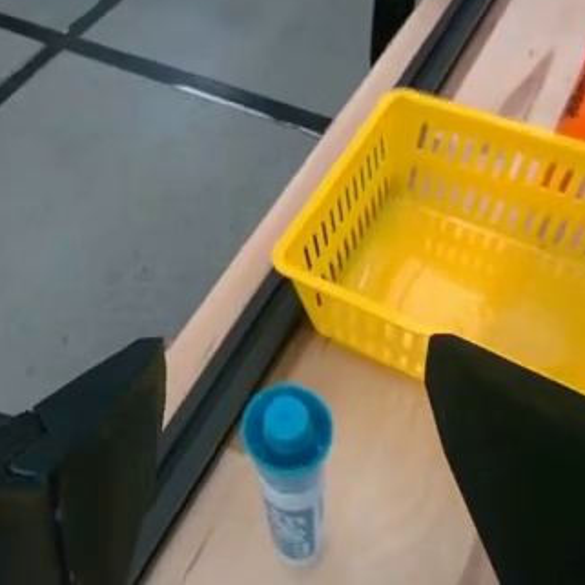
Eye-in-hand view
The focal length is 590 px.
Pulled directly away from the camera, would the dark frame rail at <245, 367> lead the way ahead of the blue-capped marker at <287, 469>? Yes
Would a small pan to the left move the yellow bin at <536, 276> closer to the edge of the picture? Yes
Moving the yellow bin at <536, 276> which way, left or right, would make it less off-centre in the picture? Left
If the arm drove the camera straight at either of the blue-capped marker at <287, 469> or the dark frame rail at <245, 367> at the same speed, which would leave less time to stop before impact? The blue-capped marker
